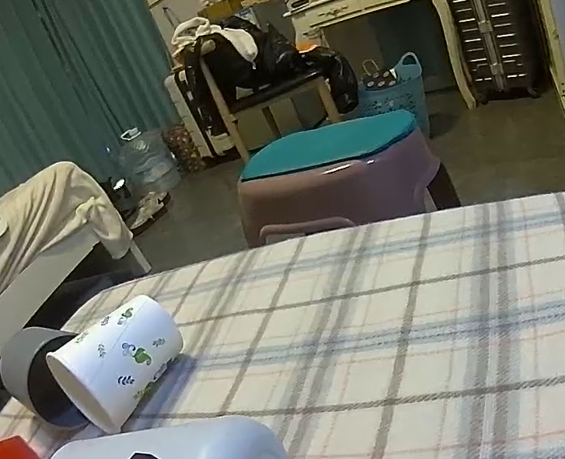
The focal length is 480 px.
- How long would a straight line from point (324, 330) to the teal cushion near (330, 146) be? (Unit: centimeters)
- Around 51.9 centimeters
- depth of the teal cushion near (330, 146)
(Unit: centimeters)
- Around 76.7 centimeters
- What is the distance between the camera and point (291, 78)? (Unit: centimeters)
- Around 177.6 centimeters
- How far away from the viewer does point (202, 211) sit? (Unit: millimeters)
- Around 2355 millimeters
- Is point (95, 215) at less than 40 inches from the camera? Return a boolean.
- False
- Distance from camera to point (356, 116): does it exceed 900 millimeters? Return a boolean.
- True
